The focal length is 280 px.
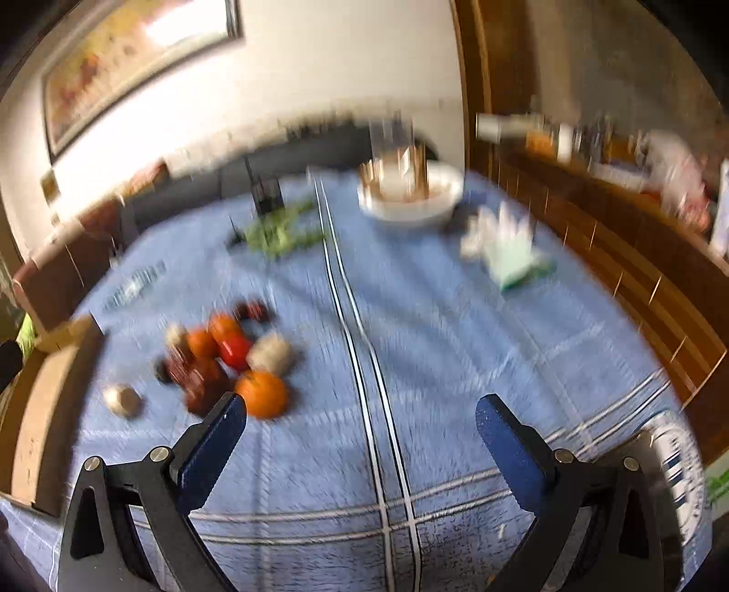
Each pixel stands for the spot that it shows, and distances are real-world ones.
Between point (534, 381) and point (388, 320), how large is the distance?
13.5 cm

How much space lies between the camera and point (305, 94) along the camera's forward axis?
112.5 centimetres

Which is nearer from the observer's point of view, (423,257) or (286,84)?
(423,257)

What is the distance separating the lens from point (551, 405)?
0.140m

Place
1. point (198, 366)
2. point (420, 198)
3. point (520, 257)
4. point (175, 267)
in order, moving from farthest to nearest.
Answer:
1. point (175, 267)
2. point (420, 198)
3. point (520, 257)
4. point (198, 366)

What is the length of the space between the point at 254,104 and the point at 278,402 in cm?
161.6

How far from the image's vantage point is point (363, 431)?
173 mm

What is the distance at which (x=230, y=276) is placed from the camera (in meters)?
0.351

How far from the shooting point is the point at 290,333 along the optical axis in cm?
25.3

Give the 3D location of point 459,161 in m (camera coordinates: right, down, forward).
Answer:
(0.578, -0.889, 1.381)

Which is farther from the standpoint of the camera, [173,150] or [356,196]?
[173,150]

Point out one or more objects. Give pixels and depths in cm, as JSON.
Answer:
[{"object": "red tomato", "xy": [235, 351], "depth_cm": 21.2}, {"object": "single orange", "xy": [262, 394], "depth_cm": 17.6}]

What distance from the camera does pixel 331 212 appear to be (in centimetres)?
47.4

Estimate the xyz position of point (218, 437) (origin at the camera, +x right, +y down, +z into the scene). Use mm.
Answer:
(-47, 41, 79)

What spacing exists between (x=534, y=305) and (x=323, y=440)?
22.3cm

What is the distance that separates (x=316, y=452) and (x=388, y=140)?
48.6 cm

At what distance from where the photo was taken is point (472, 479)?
133 mm

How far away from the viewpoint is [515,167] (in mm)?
728
